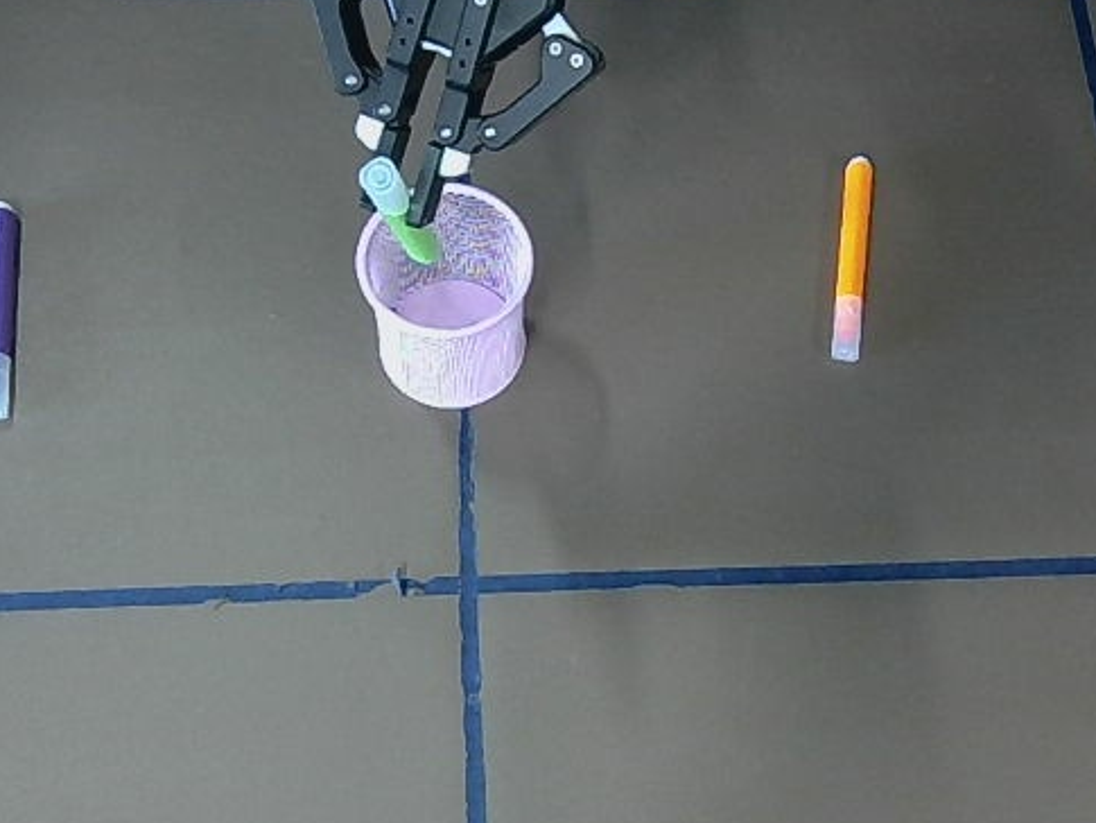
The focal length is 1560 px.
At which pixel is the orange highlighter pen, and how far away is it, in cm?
(850, 279), 91.6 cm
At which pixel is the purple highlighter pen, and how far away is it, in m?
(1, 222), 0.902 m
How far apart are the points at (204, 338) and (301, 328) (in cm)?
5.5
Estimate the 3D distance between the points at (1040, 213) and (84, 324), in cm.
57.0
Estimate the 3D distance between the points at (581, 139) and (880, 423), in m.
0.251
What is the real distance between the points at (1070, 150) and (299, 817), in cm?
60.3
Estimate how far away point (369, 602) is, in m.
0.824
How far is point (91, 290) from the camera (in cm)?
89.4
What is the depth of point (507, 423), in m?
0.875
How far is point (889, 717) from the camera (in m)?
0.815
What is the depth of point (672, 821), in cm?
78.9
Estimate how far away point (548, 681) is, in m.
0.815
